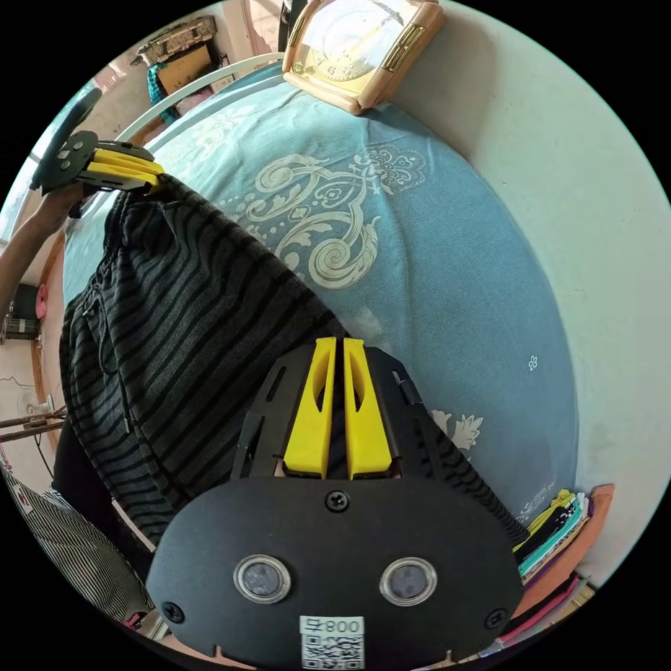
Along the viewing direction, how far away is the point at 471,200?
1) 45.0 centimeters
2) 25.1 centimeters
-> 2
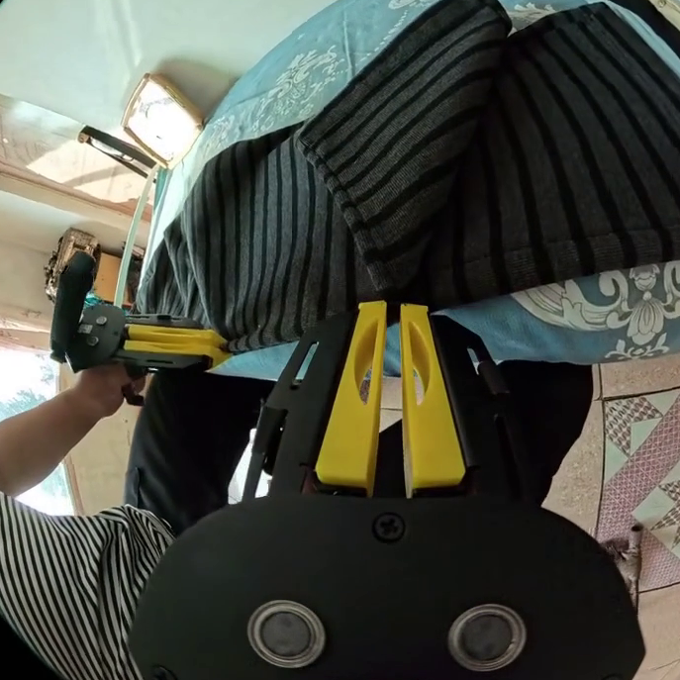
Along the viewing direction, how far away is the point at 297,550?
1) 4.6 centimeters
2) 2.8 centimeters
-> 1
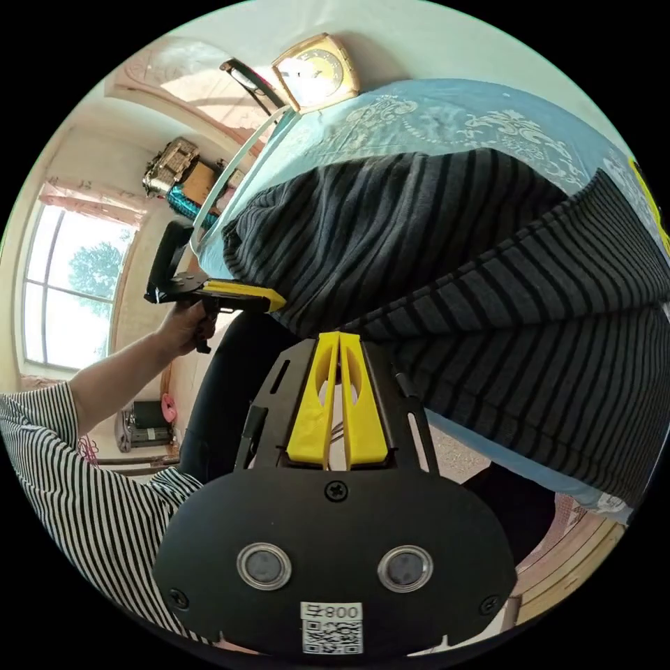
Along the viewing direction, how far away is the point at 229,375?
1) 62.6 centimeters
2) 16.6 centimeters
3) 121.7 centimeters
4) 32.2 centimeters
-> 4
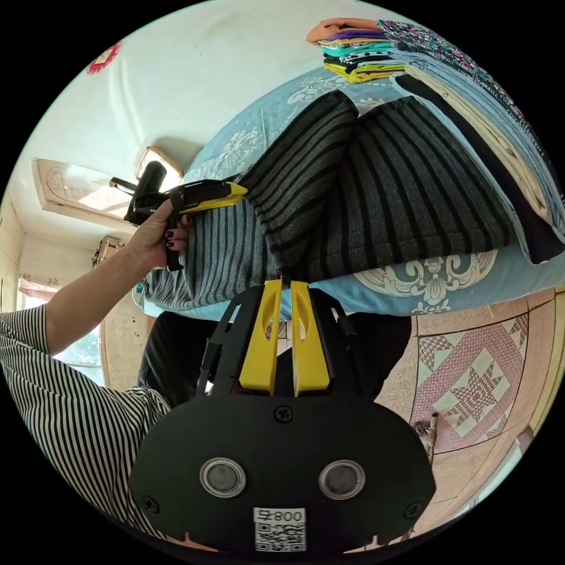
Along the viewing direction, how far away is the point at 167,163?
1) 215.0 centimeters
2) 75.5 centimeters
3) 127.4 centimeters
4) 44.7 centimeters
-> 2
